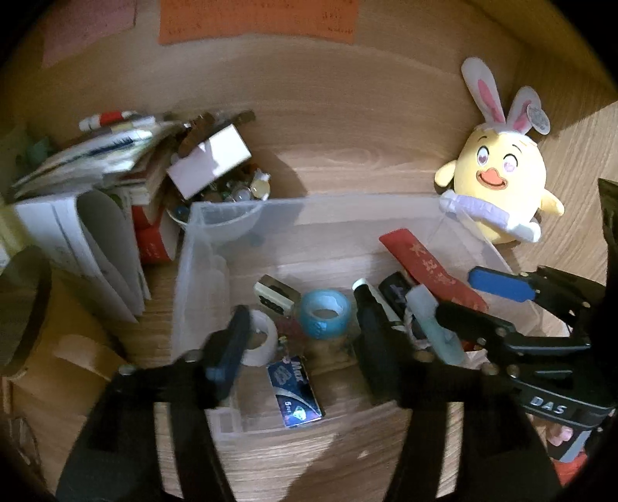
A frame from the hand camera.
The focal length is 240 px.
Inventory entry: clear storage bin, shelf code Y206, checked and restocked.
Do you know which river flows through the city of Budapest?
The Danube flows through Budapest.
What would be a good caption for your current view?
A robot's gripper reaches toward a clear bin of small supplies while a bunny-eared plush looks on.
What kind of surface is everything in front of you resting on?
Everything is resting on a surface with a light wood grain.
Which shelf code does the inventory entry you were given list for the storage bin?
The inventory entry lists shelf code Y206.
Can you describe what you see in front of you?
I see a clear plastic bin holding rolls of tape, a small blue packet, a red pouch and other odds and ends. Behind it are a yellow plush with bunny ears, a bowl of small items, and a pile of books and papers. A brown mug stands on the left, and black gripper parts show at the edges of my view.
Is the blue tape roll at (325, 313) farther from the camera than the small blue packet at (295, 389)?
Yes.
